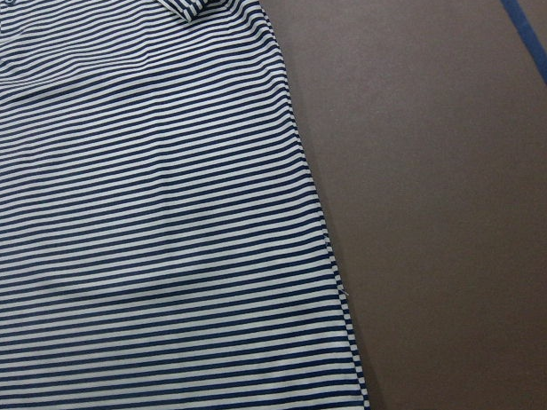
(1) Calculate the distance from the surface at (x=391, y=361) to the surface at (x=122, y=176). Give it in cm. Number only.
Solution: 23.4
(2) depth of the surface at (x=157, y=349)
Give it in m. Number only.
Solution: 0.281
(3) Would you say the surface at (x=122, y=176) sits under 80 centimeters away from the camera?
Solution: yes
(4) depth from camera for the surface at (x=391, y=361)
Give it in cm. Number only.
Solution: 25.2
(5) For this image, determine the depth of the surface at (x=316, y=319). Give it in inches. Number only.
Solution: 10.4
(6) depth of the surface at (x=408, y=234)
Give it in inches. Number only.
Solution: 10.5
